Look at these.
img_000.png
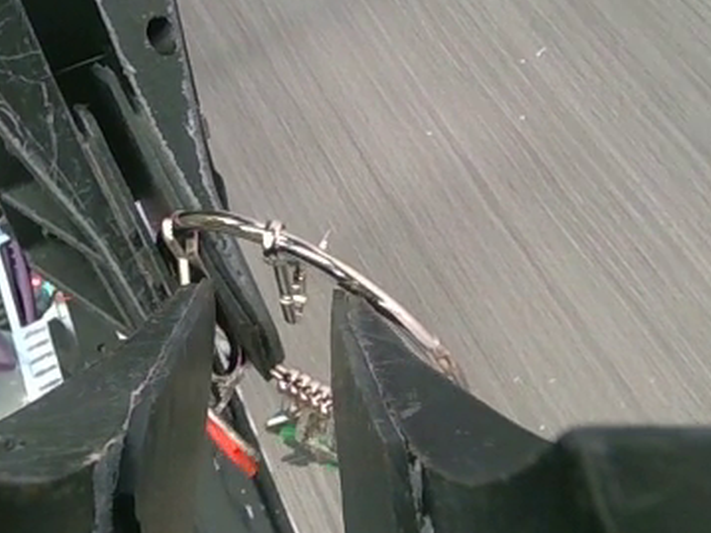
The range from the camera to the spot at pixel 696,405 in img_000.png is 518 mm.
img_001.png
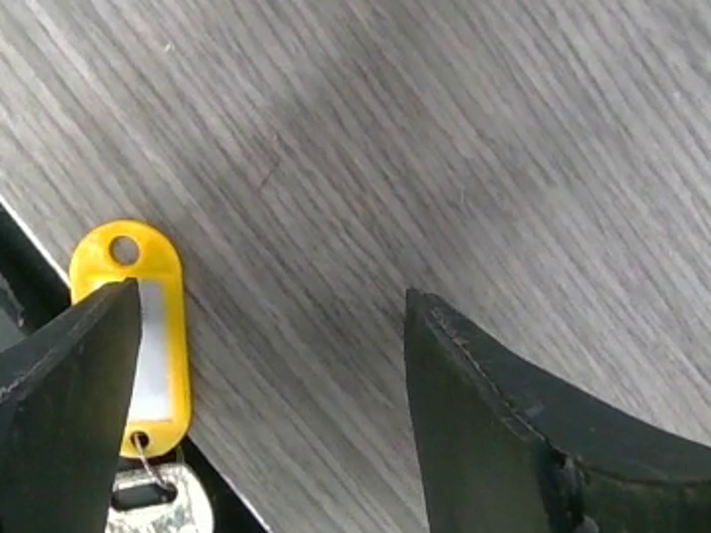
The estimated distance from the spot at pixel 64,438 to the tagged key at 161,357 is 51 mm.
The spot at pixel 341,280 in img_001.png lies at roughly 152 mm from the camera.
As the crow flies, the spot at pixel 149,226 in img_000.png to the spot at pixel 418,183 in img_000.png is 436 mm.
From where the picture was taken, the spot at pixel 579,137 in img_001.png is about 149 mm away.
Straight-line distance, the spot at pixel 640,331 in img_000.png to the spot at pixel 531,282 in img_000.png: 77 mm.
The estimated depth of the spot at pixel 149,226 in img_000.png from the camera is 177 mm.
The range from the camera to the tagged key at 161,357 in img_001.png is 151 mm.
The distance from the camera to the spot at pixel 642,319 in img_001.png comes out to 158 mm.
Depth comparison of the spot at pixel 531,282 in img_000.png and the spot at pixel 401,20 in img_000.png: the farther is the spot at pixel 401,20 in img_000.png.
